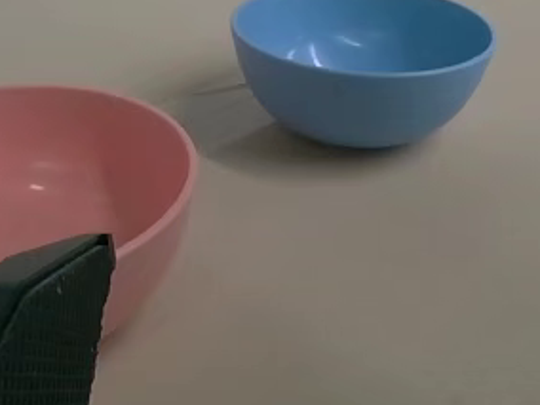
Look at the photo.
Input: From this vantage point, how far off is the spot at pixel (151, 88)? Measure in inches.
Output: ~16.8in
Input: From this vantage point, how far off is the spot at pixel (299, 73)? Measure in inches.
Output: ~13.0in
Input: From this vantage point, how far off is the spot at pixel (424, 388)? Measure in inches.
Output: ~9.5in
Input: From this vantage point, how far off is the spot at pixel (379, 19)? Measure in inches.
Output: ~16.9in
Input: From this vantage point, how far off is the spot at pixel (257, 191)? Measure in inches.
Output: ~13.3in
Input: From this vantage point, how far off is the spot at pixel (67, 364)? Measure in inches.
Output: ~3.3in
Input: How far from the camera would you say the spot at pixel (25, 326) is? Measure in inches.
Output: ~2.9in
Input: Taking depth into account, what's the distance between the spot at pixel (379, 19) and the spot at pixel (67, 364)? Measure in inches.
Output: ~14.8in
